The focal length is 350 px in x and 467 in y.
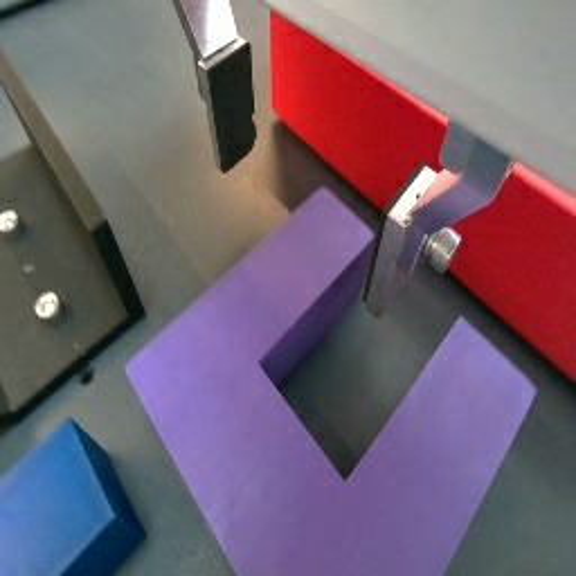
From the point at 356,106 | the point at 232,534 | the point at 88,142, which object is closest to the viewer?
the point at 232,534

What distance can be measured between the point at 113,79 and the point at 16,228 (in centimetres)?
11.7

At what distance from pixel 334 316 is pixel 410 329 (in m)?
0.036

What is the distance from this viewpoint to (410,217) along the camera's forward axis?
0.110 meters

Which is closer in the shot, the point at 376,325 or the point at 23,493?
the point at 23,493

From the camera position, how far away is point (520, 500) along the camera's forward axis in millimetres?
129

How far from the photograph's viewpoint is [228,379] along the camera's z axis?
117 millimetres

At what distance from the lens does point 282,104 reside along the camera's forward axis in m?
0.214

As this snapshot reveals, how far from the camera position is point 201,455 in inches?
4.15

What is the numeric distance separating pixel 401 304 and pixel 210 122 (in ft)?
0.362

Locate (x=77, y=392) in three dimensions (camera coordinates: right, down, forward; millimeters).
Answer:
(-85, 33, 145)

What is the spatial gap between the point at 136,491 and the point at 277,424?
0.199ft

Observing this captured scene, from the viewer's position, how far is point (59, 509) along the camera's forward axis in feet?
0.323

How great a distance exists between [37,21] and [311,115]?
0.246m

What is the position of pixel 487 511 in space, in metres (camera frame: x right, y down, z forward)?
(0.075, 0.062, 0.127)

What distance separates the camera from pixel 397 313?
16.4 cm

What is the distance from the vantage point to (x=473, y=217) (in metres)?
0.148

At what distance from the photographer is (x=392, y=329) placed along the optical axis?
0.526 ft

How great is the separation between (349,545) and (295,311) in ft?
0.192

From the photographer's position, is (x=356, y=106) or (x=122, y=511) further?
(x=356, y=106)

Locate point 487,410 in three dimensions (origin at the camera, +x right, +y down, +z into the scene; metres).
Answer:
(0.067, 0.030, 0.113)

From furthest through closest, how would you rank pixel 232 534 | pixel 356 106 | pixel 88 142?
pixel 88 142
pixel 356 106
pixel 232 534

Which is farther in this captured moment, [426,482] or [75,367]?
[75,367]
